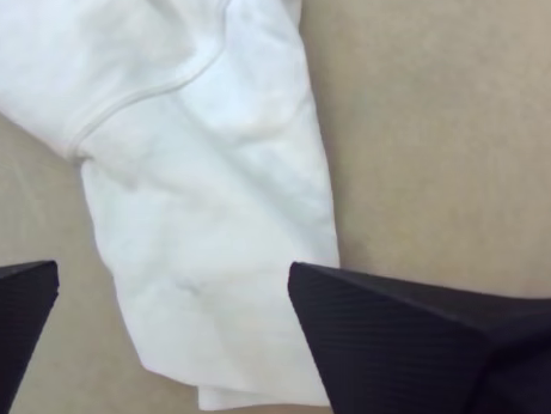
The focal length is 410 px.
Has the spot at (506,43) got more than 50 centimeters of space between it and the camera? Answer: No.
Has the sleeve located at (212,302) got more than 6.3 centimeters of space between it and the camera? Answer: Yes.
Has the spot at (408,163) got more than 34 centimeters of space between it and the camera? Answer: No.
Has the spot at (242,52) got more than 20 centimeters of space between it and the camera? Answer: No.
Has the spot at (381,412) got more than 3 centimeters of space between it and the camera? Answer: Yes.
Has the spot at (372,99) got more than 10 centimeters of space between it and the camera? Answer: Yes.
